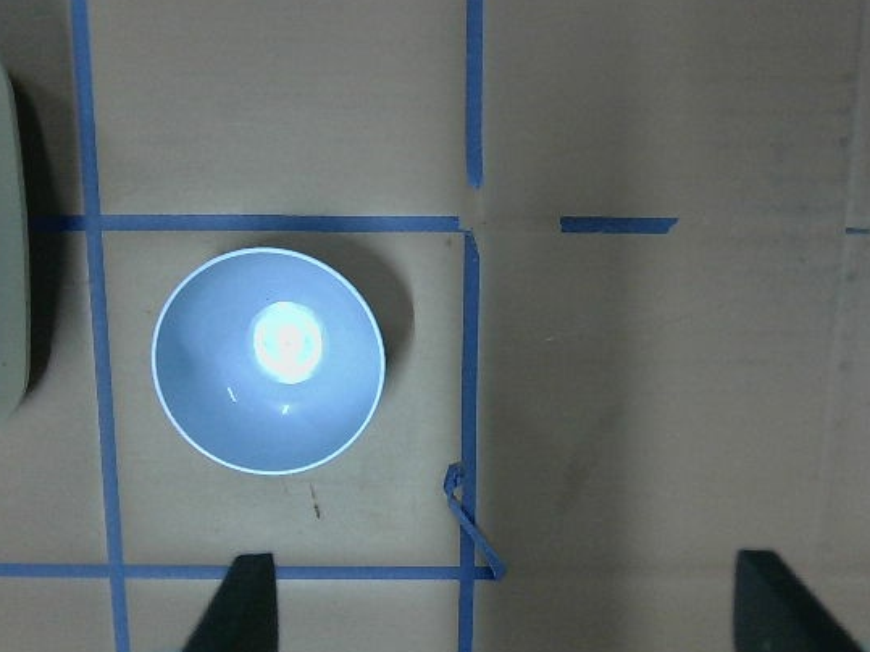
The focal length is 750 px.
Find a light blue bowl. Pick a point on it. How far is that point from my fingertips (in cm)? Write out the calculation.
Where the fingertips would meet: pixel (509, 559), depth ~ 16.0 cm
Light blue bowl: pixel (267, 362), depth ~ 49.0 cm
Forward = object depth - fingertip depth = 49.0 - 16.0 = 33.0 cm
Right of the fingertips ~ -13.4 cm
Down from the fingertips ~ -1.0 cm
Straight-line distance = sqrt(forward**2 + right**2 + down**2) = sqrt(33.0**2 + (-13.4)**2 + (-1.0)**2) = 35.6 cm
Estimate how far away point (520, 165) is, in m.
0.468
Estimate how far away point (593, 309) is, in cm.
48.3
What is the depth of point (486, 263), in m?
0.479
